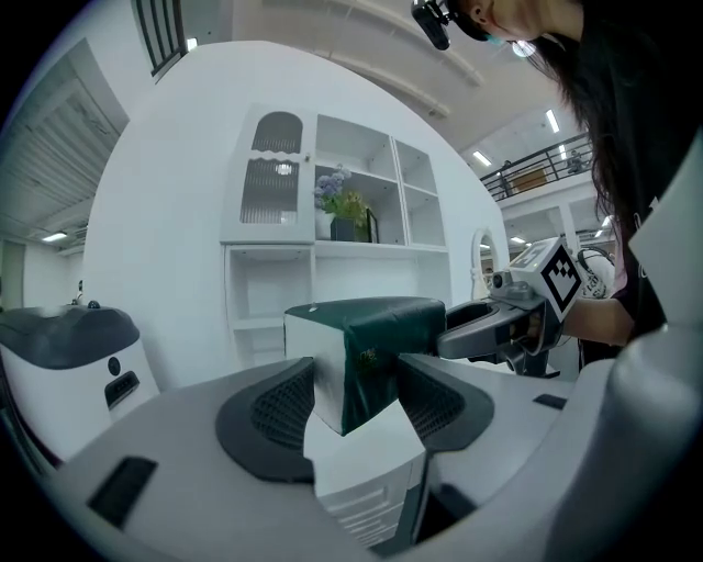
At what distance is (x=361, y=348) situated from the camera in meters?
0.082

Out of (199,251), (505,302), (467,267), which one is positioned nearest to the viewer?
(505,302)

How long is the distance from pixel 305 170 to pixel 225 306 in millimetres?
536

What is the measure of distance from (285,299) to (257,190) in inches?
18.34

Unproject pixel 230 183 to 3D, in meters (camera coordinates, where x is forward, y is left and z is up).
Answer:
(0.428, 0.405, 0.311)

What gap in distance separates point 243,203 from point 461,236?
1.562 metres

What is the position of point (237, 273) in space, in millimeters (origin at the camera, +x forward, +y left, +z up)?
(527, 415, 16)

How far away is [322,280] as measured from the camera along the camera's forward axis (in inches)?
31.73

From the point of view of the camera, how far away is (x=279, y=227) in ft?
1.617

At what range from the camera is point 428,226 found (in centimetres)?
90.1

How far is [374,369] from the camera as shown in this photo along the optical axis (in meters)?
0.086

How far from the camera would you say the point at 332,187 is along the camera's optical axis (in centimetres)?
54.7

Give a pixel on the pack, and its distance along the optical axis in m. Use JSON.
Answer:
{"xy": [379, 335], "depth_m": 0.090}

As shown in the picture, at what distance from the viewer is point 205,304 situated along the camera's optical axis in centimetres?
58.3

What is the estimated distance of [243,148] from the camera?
0.442m

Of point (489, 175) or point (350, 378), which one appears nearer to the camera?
point (350, 378)

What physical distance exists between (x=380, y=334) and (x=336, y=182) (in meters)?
0.592

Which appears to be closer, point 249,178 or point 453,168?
point 249,178
